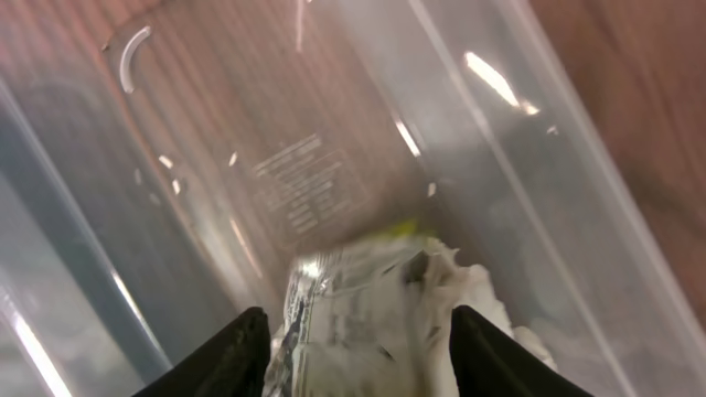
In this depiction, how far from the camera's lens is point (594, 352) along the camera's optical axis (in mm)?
194

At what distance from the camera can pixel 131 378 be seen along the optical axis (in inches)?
6.56

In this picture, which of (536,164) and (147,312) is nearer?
(147,312)

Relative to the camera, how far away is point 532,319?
0.190 metres

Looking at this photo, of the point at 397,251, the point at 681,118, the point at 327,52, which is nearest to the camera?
the point at 397,251

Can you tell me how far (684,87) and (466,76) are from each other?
5.17 inches

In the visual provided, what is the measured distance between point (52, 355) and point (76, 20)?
6.12 inches

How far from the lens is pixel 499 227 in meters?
0.189

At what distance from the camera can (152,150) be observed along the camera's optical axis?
6.64 inches

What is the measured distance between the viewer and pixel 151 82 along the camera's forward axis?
169mm

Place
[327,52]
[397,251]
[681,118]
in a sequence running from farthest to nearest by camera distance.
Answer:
[681,118] → [327,52] → [397,251]

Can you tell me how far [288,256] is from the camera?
0.175 m

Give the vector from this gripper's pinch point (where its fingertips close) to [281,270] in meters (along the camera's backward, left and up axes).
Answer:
(-0.079, 0.035, -0.001)

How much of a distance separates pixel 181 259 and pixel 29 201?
7.3 centimetres

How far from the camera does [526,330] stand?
18.8 centimetres

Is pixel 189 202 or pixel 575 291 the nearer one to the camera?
pixel 189 202

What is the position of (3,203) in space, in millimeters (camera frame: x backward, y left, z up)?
(-161, 160, -2)

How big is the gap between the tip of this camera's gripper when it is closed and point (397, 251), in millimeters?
63

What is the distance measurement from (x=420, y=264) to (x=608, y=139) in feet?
0.453

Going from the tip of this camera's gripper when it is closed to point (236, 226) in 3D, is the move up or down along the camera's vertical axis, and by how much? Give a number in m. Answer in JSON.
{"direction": "up", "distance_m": 0.020}

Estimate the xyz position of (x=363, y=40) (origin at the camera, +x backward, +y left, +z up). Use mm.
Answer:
(-180, -4, 80)

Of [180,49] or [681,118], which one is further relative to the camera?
[681,118]

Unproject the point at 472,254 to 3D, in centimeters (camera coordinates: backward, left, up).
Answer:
(-18.6, -6.1, -2.9)

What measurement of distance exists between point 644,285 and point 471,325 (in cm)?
18.0

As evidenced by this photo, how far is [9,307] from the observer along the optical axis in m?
0.161

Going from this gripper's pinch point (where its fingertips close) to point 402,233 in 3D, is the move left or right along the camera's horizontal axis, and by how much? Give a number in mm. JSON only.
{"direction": "right", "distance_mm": 24}

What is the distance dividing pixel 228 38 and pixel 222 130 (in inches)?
1.79
